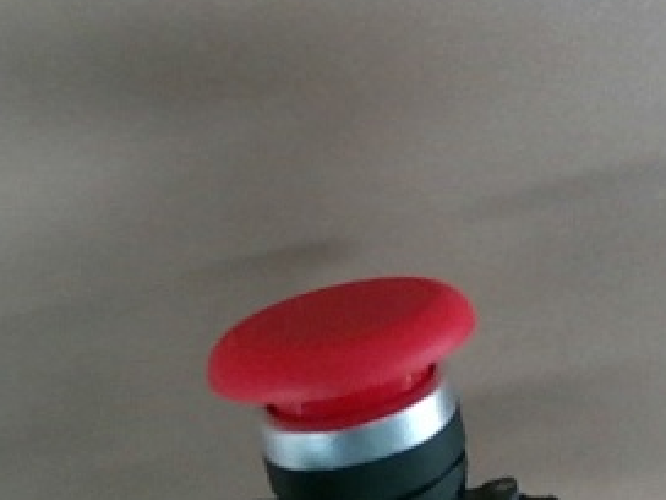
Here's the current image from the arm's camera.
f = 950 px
Find the distance between point x=3, y=246 and the camera. In centimeters, please. Just the number.
19.3
Find the distance between point x=515, y=158 and the camera. In centimeters, please. Just the number.
18.4
Find the distance between the red-capped push button at pixel x=344, y=395 and the camera. In centimeters, please. Just the number.
13.2
Find the distance between point x=226, y=192 and the camera. In centimeters, please. Just the number.
18.8
Find the distance between point x=299, y=138 and the camera. In centimeters, please. Just the number.
18.5
Find the distance between point x=488, y=52 and the camera. In centimeters, please. Just the number.
17.8
Find the distance between point x=30, y=62 and the camera. In centimeters, please. Just the number.
18.2
